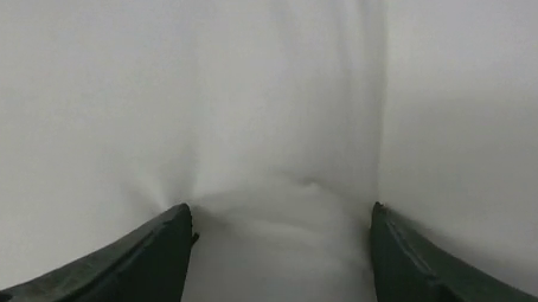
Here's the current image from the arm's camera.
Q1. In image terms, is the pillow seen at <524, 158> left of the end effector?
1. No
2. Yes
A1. 1

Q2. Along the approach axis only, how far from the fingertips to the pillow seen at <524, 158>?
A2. 0.012m.

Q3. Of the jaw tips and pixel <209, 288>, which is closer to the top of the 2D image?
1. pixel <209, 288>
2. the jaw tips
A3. 2

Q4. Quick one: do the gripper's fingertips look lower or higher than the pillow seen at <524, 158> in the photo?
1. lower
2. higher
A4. 1

